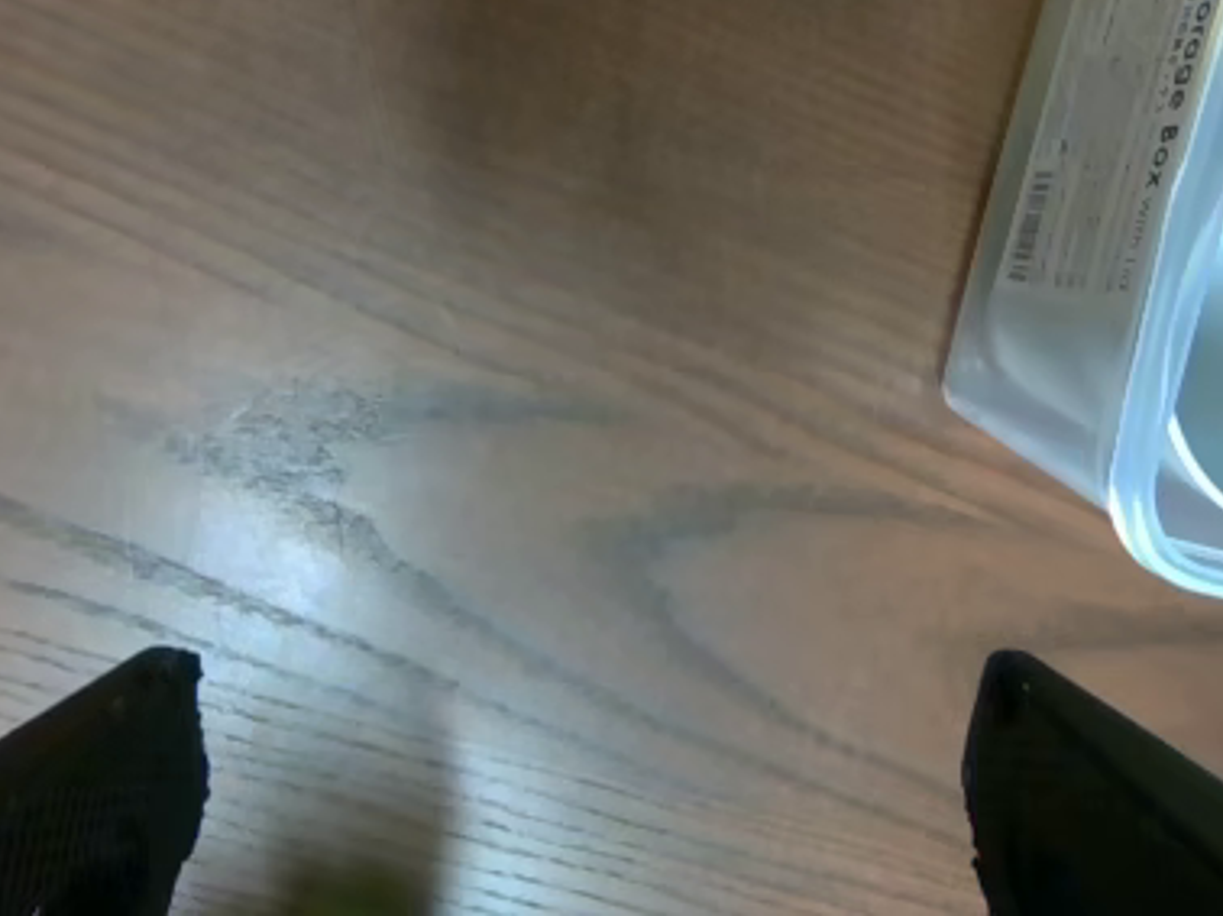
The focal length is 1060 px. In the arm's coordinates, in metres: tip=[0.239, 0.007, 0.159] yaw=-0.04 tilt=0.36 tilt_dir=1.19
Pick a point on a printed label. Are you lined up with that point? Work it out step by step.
Printed label: at (1121, 105)
Going straight down, the gripper lands at: (479, 391)
Gap right in the image ≈ 0.122 m
Gap up in the image ≈ 0.068 m
Image right, in the arm's axes = (cos(yaw), sin(yaw)) = (cos(-0.04), sin(-0.04)) = (0.999, -0.040)
Image up, in the arm's axes = (-sin(yaw), cos(yaw)) = (0.040, 0.999)
Move = gap right × image right + gap up × image up = 0.122 × (0.999, -0.040) + 0.068 × (0.040, 0.999) = (0.125, 0.063) m
Target = tip + move = (0.239, 0.007) + (0.125, 0.063) = (0.364, 0.070) m
Length of the move = √(0.125² + 0.063²) = 0.140 m
Lined up (within 0.02 m)? 0.140 ≥ 0.02, so no
